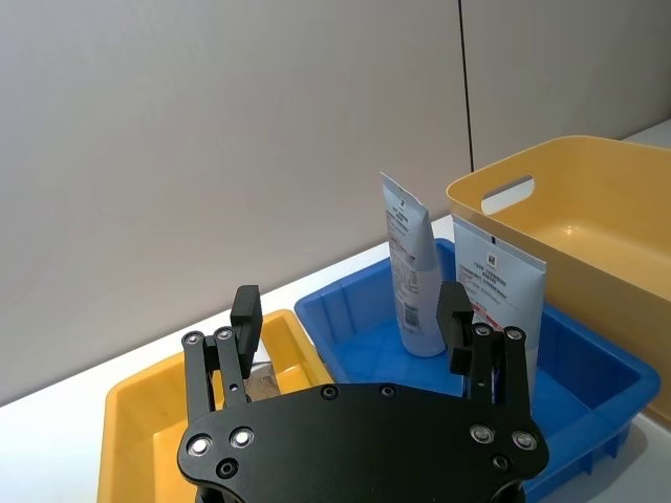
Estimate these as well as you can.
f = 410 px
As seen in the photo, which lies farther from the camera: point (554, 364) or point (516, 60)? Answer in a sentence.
It's point (516, 60).
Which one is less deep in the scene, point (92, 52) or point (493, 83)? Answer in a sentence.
It looks like point (92, 52) is nearer.
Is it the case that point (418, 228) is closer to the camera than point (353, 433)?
no
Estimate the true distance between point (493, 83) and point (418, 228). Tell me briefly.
Somewhere around 37.9cm.
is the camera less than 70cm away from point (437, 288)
yes
